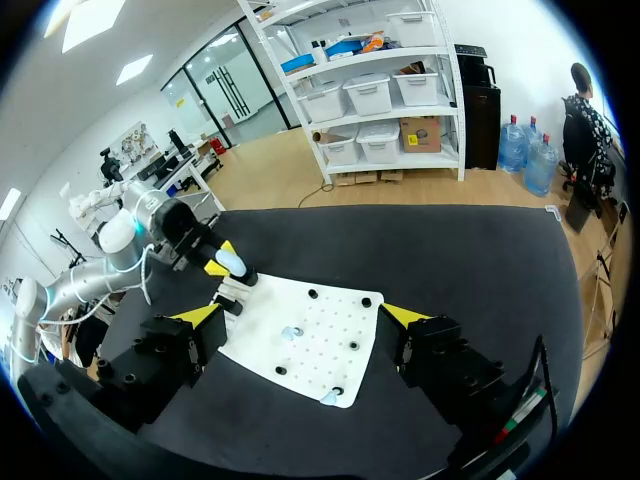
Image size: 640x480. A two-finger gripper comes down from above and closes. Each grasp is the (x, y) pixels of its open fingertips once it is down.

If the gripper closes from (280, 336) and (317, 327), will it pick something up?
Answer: No

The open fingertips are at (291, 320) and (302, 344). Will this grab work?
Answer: No

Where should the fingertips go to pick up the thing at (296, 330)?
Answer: [[290, 344], [302, 319]]

